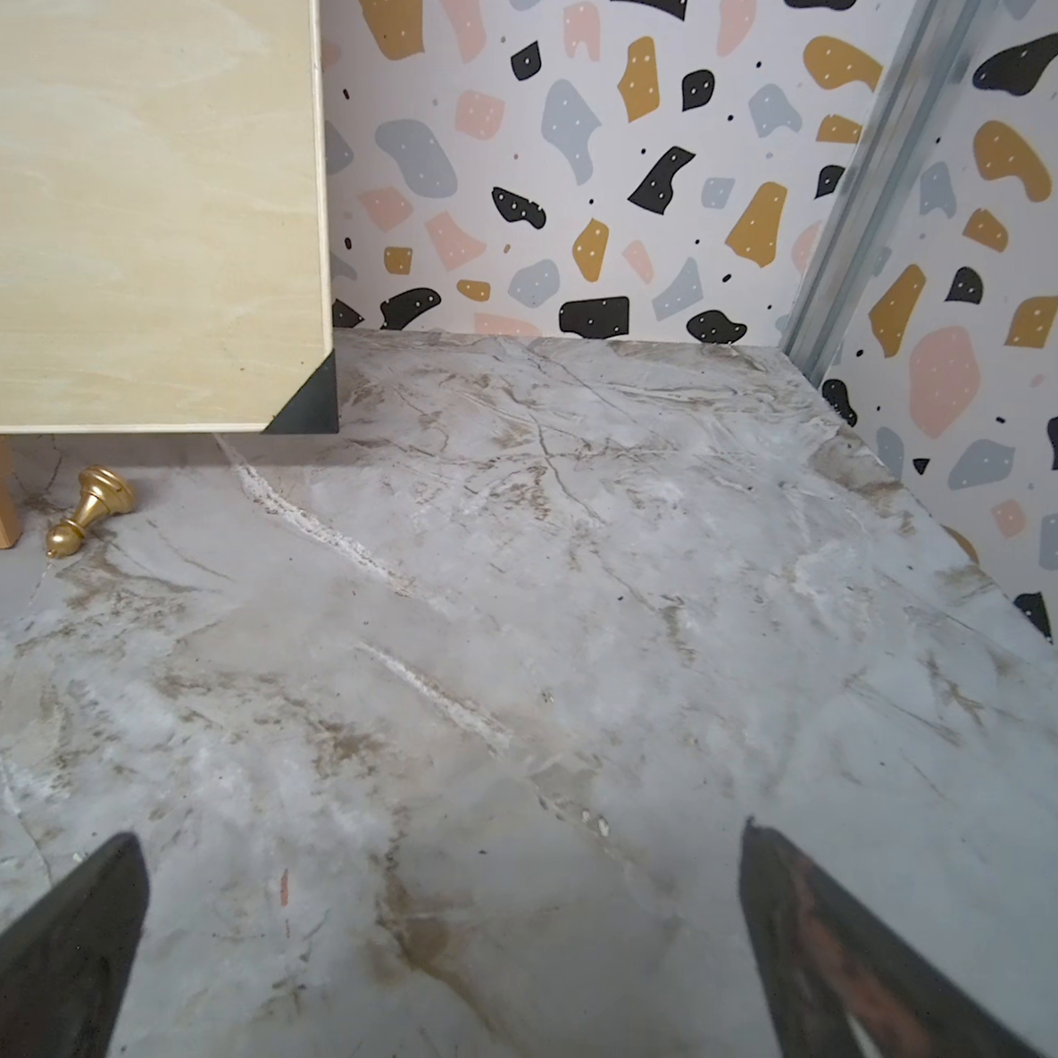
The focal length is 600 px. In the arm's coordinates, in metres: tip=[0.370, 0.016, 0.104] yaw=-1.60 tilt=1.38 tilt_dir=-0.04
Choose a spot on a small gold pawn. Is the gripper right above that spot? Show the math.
Small gold pawn: at (110, 495)
Going straight down, the gripper lands at: (425, 1044)
Error right in the picture ~ -0.149 m
Error up in the picture ~ 0.175 m
Picture right, in the arm's axes = (cos(yaw), sin(yaw)) = (cos(-1.60), sin(-1.60)) = (-0.029, -1.000)
Picture up, in the arm's axes = (-sin(yaw), cos(yaw)) = (1.000, -0.029)
Move = error right * picture right + error up * picture up = -0.149 * (-0.029, -1.000) + 0.175 * (1.000, -0.029) = (0.179, 0.144) m
Target = tip + move = (0.370, 0.016) + (0.179, 0.144) = (0.549, 0.160) m
Distance to move = sqrt(0.179**2 + 0.144**2) = 0.230 m
Lined up (within 0.02 m)? 0.230 >= 0.02, so no
